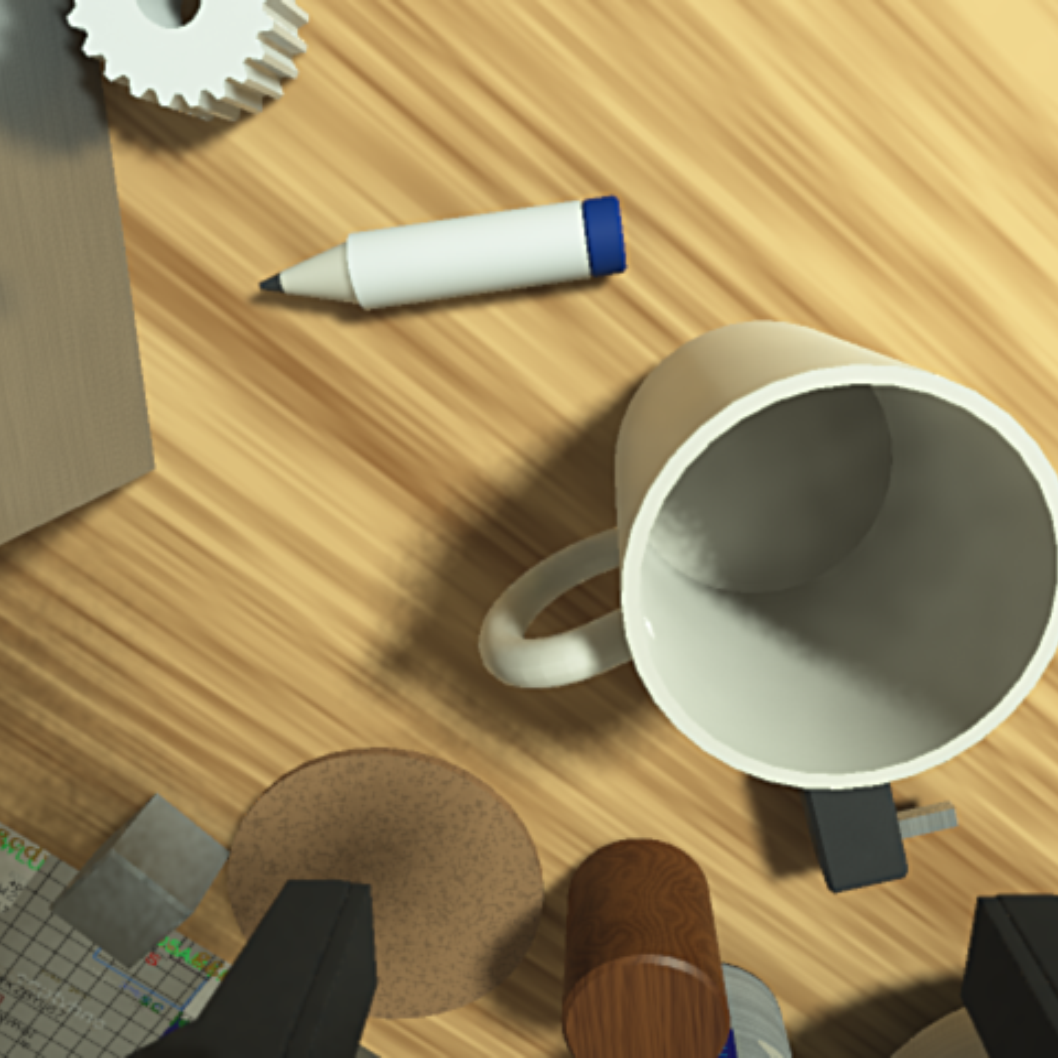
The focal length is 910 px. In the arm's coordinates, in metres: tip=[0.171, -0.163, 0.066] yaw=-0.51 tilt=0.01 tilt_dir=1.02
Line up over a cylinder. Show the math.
Cylinder: pixel (642, 957)
Going straight down, the gripper lands at: (643, 664)
Offset right in the image ≈ 0.005 m
Offset up in the image ≈ -0.106 m
Image right, in the arm's axes = (cos(yaw), sin(yaw)) = (cos(-0.51), sin(-0.51)) = (0.873, -0.488)
Image up, in the arm's axes = (-sin(yaw), cos(yaw)) = (0.488, 0.873)
Move = offset right × image right + offset up × image up = 0.005 × (0.873, -0.488) + (-0.106) × (0.488, 0.873) = (-0.047, -0.095) m
New position = tip + move = (0.171, -0.163) + (-0.047, -0.095) = (0.124, -0.258) m
Distance to move = √((-0.047)² + (-0.095)²) = 0.106 m
Lined up to begin with (within 0.02 m)? 0.106 ≥ 0.02, so no
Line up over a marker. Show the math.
Marker: pixel (466, 256)
Going straight down, the gripper lands at: (643, 664)
Offset right in the image ≈ -0.042 m
Offset up in the image ≈ 0.068 m
Image right, in the arm's axes = (cos(yaw), sin(yaw)) = (cos(-0.51), sin(-0.51)) = (0.873, -0.488)
Image up, in the arm's axes = (-sin(yaw), cos(yaw)) = (0.488, 0.873)
Move = offset right × image right + offset up × image up = -0.042 × (0.873, -0.488) + 0.068 × (0.488, 0.873) = (-0.003, 0.080) m
New position = tip + move = (0.171, -0.163) + (-0.003, 0.080) = (0.168, -0.083) m
Distance to move = √((-0.003)² + 0.080²) = 0.080 m
Lined up to begin with (within 0.02 m)? 0.080 ≥ 0.02, so no
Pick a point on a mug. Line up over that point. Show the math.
Mug: pixel (812, 560)
Going straight down, the gripper lands at: (643, 664)
Offset right in the image ≈ 0.052 m
Offset up in the image ≈ -0.012 m, after correcting for the viewing angle (in raw pixels, the point is above the landing spot)
Image right, in the arm's axes = (cos(yaw), sin(yaw)) = (cos(-0.51), sin(-0.51)) = (0.873, -0.488)
Image up, in the arm's axes = (-sin(yaw), cos(yaw)) = (0.488, 0.873)
Move = offset right × image right + offset up × image up = 0.052 × (0.873, -0.488) + (-0.012) × (0.488, 0.873) = (0.040, -0.036) m
New position = tip + move = (0.171, -0.163) + (0.040, -0.036) = (0.211, -0.199) m
Distance to move = √(0.040² + (-0.036)²) = 0.054 m
Lined up to begin with (within 0.02 m)? 0.054 ≥ 0.02, so no
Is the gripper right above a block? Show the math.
Block: pixel (142, 882)
Going straight down, the gripper lands at: (643, 664)
Offset right in the image ≈ -0.136 m
Offset up in the image ≈ -0.103 m
Image right, in the arm's axes = (cos(yaw), sin(yaw)) = (cos(-0.51), sin(-0.51)) = (0.873, -0.488)
Image up, in the arm's axes = (-sin(yaw), cos(yaw)) = (0.488, 0.873)
Move = offset right × image right + offset up × image up = -0.136 × (0.873, -0.488) + (-0.103) × (0.488, 0.873) = (-0.169, -0.024) m
New position = tip + move = (0.171, -0.163) + (-0.169, -0.024) = (0.002, -0.187) m
Distance to move = √((-0.169)² + (-0.024)²) = 0.171 m
Lined up (within 0.02 m)? 0.171 ≥ 0.02, so no
